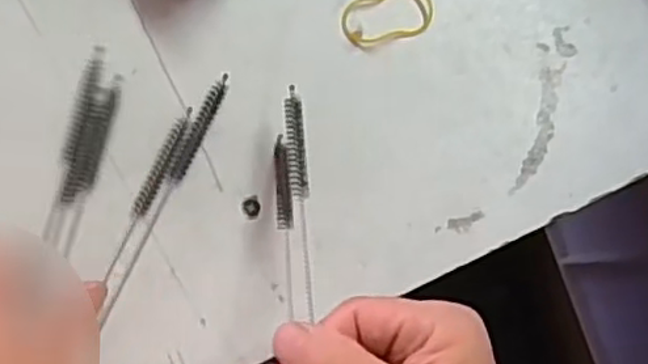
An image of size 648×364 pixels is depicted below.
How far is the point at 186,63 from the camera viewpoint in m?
0.374

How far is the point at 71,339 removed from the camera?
0.299 m

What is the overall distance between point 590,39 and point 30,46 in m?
0.268

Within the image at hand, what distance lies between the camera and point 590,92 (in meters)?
0.396

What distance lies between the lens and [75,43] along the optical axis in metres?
0.372

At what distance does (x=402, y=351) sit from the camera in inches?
11.76

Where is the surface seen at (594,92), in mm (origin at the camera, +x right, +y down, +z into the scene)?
(132, -44, 396)

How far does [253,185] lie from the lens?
375 mm

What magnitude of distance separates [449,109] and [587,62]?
7.3 cm

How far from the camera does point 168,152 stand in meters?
0.368

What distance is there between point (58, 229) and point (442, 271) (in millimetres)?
177

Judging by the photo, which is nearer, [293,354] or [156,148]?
[293,354]

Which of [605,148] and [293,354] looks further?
[605,148]

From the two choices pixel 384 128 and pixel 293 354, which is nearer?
pixel 293 354

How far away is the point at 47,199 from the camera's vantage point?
362 millimetres

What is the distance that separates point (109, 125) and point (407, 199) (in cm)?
14.3

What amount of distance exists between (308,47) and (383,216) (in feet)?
0.288

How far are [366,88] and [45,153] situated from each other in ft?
0.498

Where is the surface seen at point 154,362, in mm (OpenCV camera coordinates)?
(-76, 81, 361)

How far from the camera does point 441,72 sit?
389 millimetres

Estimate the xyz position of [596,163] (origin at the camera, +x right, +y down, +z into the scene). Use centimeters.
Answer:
(13.1, -0.9, 39.3)
